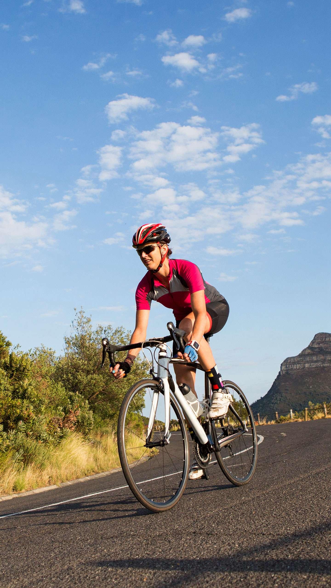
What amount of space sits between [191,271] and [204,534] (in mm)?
2379

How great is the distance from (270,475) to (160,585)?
11.0 feet

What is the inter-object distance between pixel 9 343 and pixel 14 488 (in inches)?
142

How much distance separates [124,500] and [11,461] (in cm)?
615

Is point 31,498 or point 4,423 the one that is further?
point 4,423

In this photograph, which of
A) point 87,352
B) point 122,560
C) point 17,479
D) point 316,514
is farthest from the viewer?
point 87,352

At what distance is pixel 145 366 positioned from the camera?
71.1 ft

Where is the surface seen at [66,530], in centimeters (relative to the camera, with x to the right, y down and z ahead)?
(-69, 164, 319)

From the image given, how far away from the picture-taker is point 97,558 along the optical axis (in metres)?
2.35

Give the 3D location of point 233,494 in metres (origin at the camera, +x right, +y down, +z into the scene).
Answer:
(0.58, 1.70, 3.91)

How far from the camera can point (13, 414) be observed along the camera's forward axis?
33.5 feet

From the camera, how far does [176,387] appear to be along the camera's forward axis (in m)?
3.89

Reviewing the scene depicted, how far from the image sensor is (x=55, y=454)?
37.3ft

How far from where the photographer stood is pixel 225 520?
9.29 feet

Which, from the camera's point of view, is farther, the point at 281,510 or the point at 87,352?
the point at 87,352

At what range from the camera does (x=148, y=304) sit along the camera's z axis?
4.75 meters

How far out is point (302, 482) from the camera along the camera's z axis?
4.10m

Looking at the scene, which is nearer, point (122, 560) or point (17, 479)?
point (122, 560)

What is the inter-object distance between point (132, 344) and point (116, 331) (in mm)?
18606

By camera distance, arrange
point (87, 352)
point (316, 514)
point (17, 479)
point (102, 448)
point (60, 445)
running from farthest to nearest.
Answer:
point (87, 352)
point (102, 448)
point (60, 445)
point (17, 479)
point (316, 514)

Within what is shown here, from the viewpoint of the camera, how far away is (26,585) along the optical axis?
2096 mm

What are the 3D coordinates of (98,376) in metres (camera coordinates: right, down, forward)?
(-2.84, 3.50, 19.56)

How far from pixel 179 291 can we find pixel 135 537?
2391 mm
